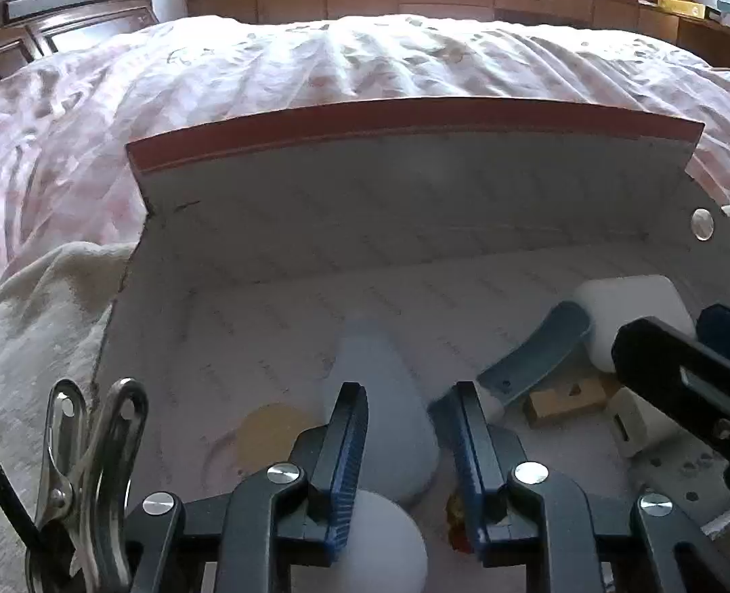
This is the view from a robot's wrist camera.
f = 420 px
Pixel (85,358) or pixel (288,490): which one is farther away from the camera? Farther: pixel (85,358)
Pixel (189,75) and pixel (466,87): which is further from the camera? It would be pixel (189,75).
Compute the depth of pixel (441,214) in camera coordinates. I'd estimate 19.2 cm.
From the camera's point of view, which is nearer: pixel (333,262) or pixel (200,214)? Closer: pixel (200,214)
